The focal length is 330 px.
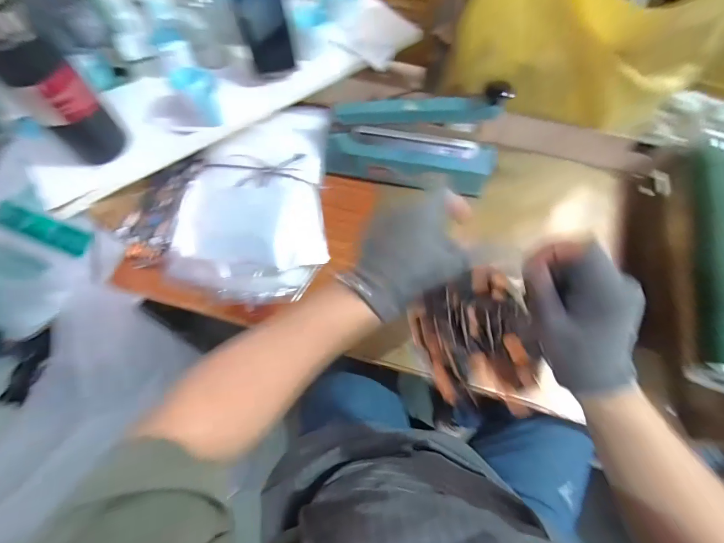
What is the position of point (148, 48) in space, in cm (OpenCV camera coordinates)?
(-36.4, -38.0, 56.6)

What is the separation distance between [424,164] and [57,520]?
59.2 cm

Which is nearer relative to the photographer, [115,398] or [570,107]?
[115,398]

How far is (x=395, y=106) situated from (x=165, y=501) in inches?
22.23

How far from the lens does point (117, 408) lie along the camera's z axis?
16.15 inches

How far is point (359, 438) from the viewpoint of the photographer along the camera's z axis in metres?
0.46

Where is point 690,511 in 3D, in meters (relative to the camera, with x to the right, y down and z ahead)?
(0.236, 0.172, 0.238)

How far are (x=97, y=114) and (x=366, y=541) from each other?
59.9cm

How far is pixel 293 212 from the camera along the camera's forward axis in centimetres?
55.9

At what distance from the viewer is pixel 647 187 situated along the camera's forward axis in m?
0.66

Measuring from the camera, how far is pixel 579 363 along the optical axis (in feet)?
0.81

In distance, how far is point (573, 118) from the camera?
60.4cm

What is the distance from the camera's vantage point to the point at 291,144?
0.61m

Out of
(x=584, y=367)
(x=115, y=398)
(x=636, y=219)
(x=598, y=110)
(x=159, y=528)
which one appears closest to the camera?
(x=159, y=528)

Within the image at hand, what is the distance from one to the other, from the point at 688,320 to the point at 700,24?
48.5 centimetres

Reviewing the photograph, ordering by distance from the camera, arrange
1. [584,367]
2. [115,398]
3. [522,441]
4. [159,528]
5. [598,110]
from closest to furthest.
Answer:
[159,528]
[584,367]
[115,398]
[522,441]
[598,110]

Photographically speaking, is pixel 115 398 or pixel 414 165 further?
pixel 414 165

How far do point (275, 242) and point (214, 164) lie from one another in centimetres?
18.0

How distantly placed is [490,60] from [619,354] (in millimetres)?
565

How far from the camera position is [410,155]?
1.931ft

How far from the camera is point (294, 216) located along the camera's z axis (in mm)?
559

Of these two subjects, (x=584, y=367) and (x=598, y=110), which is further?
(x=598, y=110)

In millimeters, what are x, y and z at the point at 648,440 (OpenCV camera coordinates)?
(211, 125, 245)
